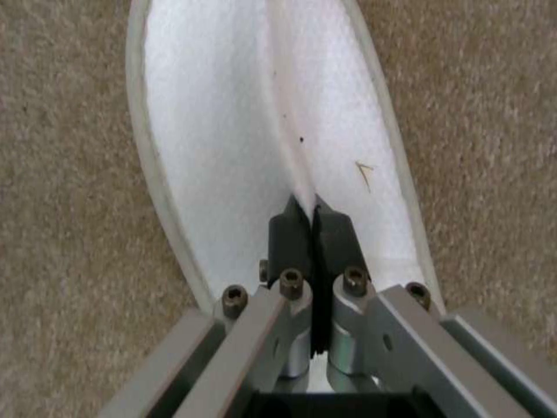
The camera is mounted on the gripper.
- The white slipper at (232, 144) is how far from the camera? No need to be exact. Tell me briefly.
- Approximately 14 cm.
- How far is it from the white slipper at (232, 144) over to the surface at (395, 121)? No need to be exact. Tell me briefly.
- About 8 cm apart.
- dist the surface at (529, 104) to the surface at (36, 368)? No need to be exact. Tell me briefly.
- They're about 27 cm apart.
